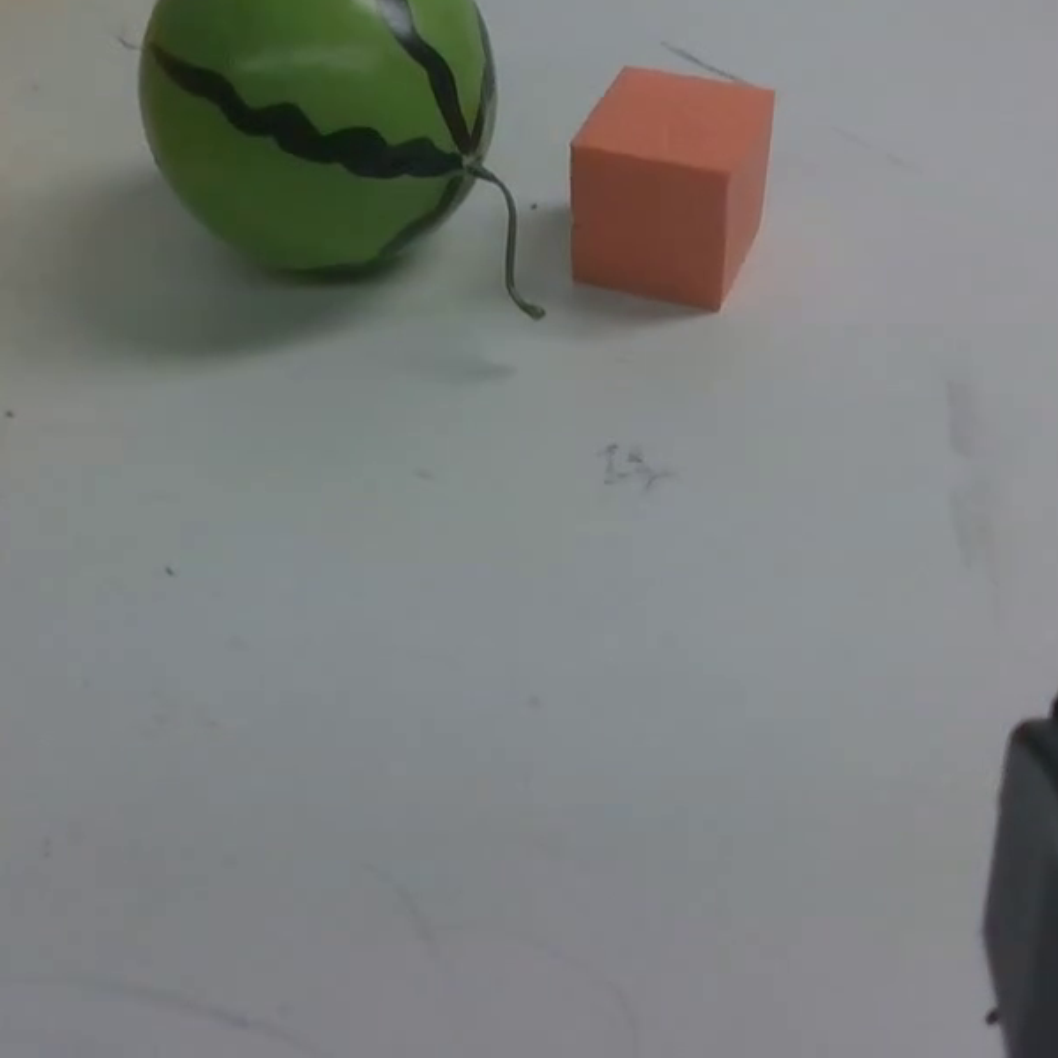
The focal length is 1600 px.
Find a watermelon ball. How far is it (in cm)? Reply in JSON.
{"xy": [320, 66], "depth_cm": 31.5}
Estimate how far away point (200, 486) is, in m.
0.317
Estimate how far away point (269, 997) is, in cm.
23.5
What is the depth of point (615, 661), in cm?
27.8
